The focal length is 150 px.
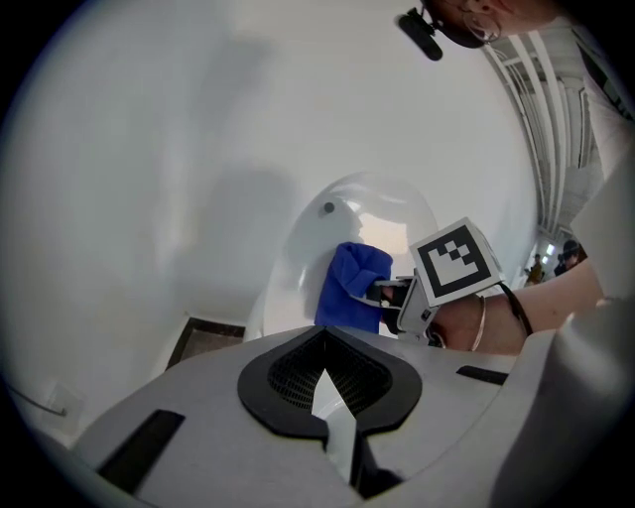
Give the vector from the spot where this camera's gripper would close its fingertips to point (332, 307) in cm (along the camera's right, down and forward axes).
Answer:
(1.1, 3.2, 11.8)

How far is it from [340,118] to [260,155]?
0.290 metres

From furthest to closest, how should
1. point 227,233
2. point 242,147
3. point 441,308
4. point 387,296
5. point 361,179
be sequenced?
point 227,233
point 242,147
point 361,179
point 387,296
point 441,308

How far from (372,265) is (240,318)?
66.2 centimetres

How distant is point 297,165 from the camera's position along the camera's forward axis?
0.438m

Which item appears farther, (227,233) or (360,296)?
(227,233)

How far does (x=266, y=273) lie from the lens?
1.827 ft

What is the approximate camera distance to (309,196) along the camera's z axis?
1.605 ft

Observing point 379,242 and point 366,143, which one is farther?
point 366,143

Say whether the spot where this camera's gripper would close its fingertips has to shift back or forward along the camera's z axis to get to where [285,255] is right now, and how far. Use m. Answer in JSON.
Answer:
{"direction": "forward", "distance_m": 0.103}

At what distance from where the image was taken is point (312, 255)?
0.763ft

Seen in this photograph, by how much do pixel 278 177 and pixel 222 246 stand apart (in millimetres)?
314

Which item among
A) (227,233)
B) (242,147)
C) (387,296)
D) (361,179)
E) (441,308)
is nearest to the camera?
(441,308)

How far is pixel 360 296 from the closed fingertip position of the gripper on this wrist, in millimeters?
95

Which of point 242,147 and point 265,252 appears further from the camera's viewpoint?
point 265,252

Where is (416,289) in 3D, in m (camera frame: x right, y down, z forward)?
(0.093, 0.036, 0.131)

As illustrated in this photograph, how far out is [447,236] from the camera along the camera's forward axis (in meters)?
0.114

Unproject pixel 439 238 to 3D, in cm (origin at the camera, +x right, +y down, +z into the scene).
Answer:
(11.1, -1.4, 12.0)

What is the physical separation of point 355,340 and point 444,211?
893 mm

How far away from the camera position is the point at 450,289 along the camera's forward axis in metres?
0.103

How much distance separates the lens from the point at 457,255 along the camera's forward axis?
10.4cm

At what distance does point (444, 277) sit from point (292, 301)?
221 mm

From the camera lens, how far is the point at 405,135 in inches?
17.87

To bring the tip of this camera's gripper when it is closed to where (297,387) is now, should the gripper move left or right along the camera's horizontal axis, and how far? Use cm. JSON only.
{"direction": "left", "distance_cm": 2.2}

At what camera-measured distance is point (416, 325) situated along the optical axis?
124 mm

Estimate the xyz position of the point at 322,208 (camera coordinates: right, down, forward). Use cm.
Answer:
(0.3, -6.4, 21.2)

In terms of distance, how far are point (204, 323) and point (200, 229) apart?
1.580 ft
